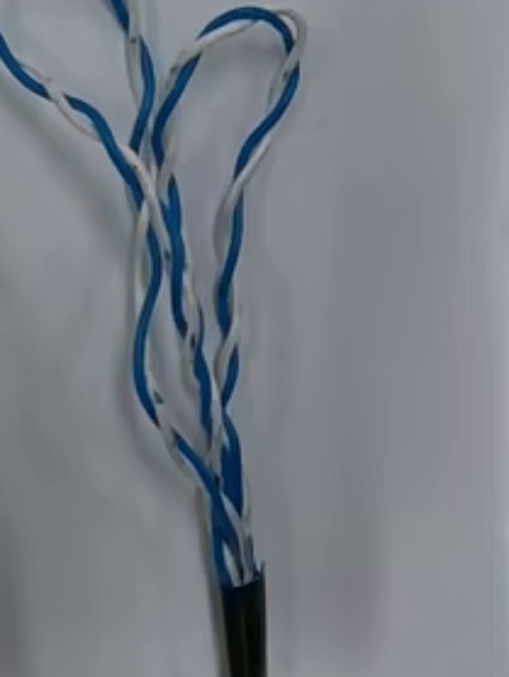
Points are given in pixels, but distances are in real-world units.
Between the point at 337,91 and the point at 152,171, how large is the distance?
2.2 centimetres

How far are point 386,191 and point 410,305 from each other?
14mm

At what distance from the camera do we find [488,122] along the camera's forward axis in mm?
107

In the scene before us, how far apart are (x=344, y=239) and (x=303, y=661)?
0.177 feet

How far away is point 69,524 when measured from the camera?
0.113 metres

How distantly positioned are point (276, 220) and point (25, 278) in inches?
1.11

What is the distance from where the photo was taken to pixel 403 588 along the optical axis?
0.121 meters

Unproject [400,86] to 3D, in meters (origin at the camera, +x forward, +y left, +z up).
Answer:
(0.105, -0.016, 0.027)

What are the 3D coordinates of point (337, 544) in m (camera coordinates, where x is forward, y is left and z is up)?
(0.118, -0.010, -0.025)

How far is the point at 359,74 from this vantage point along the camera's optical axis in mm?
104

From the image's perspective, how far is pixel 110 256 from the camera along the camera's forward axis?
0.105m

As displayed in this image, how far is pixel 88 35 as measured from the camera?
99 millimetres

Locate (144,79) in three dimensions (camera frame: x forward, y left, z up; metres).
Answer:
(0.101, 0.011, 0.027)

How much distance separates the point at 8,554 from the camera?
0.112 meters

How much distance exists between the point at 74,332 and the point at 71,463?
1.6 centimetres

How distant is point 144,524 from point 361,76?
0.057 meters

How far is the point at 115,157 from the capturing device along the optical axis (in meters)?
0.103

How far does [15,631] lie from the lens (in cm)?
11.5
